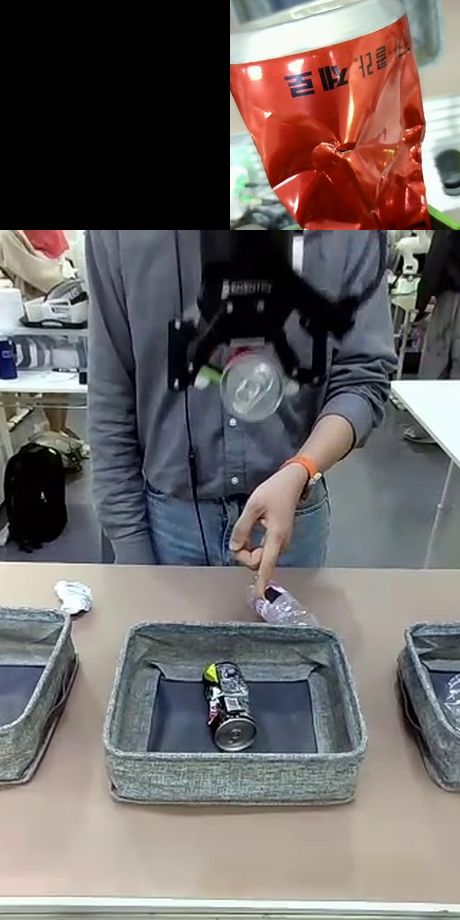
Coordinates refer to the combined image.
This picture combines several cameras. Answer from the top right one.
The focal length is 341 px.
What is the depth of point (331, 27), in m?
0.08
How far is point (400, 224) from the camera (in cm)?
10.8
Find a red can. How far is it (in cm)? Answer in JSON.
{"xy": [340, 145], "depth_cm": 9.2}
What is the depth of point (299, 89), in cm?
8.6
